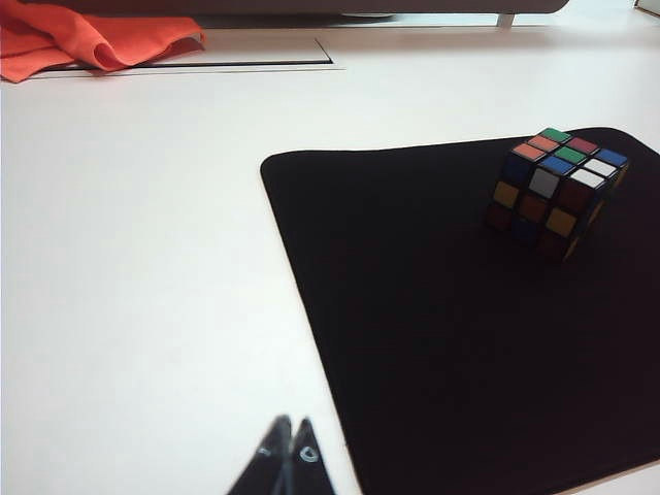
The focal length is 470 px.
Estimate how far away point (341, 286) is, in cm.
27.8
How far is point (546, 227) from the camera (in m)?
0.299
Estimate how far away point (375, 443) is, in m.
0.207
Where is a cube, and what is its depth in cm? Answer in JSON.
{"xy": [560, 177], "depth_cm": 27.9}
